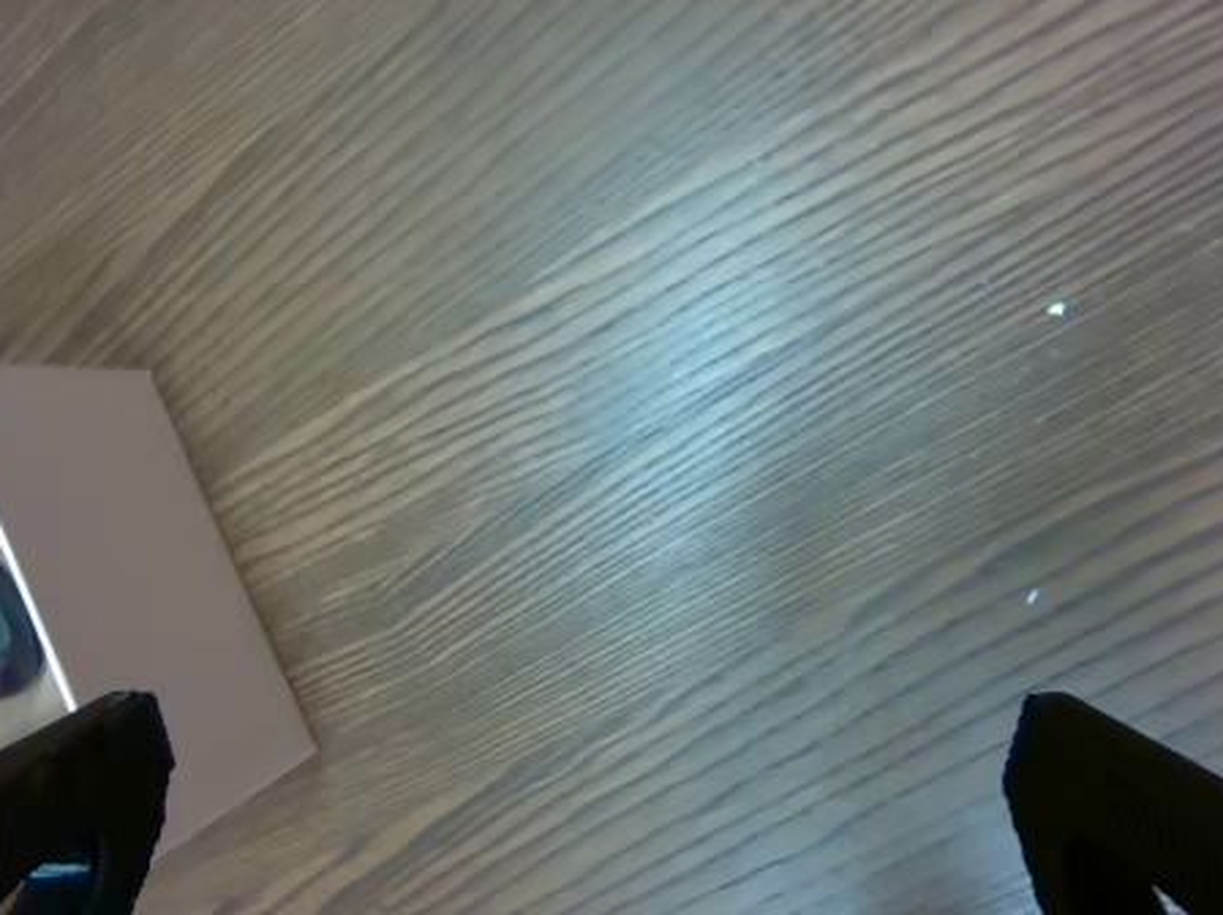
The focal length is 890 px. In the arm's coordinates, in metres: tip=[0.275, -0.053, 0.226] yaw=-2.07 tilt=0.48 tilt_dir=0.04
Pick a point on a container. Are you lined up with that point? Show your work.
Container: at (121, 575)
Going straight down, the gripper lands at: (745, 502)
Offset right in the image ~ -0.222 m
Offset up in the image ~ -0.029 m
Image right, in the arm's axes = (cos(yaw), sin(yaw)) = (cos(-2.07), sin(-2.07)) = (-0.479, -0.878)
Image up, in the arm's axes = (-sin(yaw), cos(yaw)) = (0.878, -0.479)
Move = offset right * image right + offset up * image up = -0.222 * (-0.479, -0.878) + (-0.029) * (0.878, -0.479) = (0.081, 0.209) m
Target = tip + move = (0.275, -0.053) + (0.081, 0.209) = (0.356, 0.156) m
Length of the move = sqrt(0.081**2 + 0.209**2) = 0.224 m
Lined up (within 0.02 m)? 0.224 >= 0.02, so no
